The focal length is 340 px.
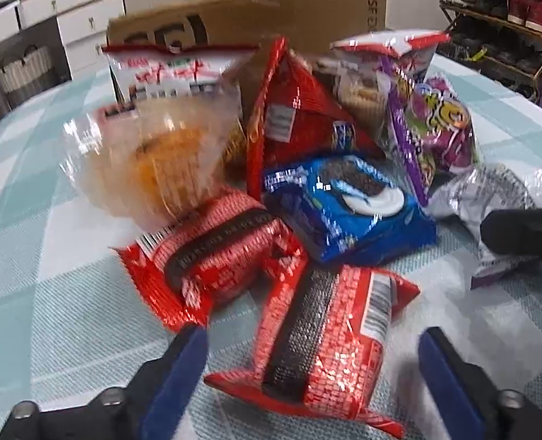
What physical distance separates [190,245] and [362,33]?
0.231 m

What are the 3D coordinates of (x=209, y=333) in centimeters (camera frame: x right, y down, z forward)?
(-3.1, 5.4, 15.4)

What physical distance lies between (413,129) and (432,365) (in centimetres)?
15.6

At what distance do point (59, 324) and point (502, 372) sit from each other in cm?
23.3

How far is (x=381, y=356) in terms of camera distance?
0.114 meters

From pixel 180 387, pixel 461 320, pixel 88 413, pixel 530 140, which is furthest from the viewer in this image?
pixel 530 140

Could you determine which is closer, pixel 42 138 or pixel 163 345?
pixel 163 345

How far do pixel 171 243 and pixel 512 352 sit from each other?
0.172m

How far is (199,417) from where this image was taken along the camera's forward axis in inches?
4.81

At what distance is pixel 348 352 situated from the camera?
0.364 ft

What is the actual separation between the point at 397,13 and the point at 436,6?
52.7 centimetres

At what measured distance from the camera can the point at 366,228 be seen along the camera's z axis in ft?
0.538

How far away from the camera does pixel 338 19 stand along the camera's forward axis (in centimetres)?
24.0

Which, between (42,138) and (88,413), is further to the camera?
(42,138)

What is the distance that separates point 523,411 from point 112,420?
99 mm

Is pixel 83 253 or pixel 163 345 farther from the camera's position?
pixel 83 253

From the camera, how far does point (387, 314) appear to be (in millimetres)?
125

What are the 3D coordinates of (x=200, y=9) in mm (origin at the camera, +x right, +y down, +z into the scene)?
(-54, -148, 201)

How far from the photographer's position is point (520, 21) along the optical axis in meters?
1.226

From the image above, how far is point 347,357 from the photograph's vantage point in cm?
11.0

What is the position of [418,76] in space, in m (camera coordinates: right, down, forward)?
(0.105, -0.108, 0.216)

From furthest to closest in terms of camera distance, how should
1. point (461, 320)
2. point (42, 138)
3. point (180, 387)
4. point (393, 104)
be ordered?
point (42, 138)
point (393, 104)
point (461, 320)
point (180, 387)

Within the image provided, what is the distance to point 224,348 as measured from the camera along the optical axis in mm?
148
